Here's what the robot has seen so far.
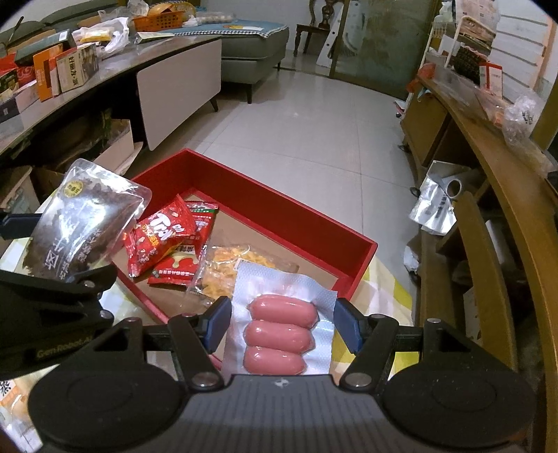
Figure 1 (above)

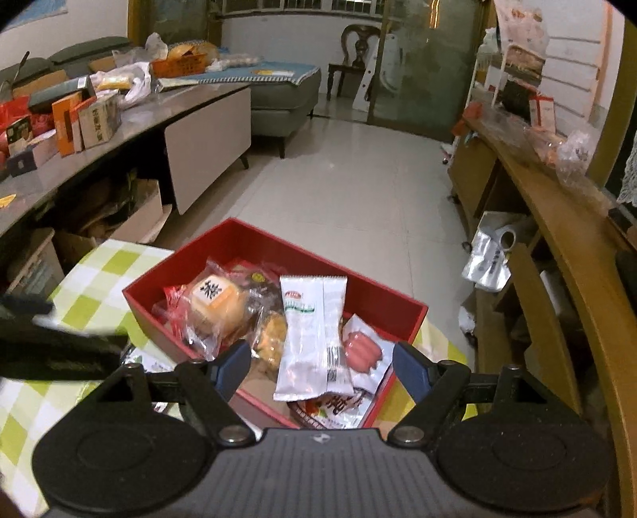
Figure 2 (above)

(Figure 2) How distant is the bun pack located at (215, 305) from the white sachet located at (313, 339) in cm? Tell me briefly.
approx 9.7 centimetres
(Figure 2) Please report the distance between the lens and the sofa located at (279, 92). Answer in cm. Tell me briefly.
The depth is 108.0 centimetres.
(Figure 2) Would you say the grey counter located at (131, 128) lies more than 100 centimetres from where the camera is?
Nope
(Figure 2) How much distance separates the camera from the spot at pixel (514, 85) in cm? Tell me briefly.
I'd say 77.6 centimetres.
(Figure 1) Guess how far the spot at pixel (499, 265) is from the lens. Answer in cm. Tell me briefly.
Maybe 29.3 centimetres.
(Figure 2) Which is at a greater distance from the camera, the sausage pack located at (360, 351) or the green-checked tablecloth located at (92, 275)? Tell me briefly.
The green-checked tablecloth sits farther back.
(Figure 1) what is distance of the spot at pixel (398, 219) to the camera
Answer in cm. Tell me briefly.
79.6 centimetres, roughly.
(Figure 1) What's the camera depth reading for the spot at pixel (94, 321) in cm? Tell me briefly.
It's 9.3 centimetres away.
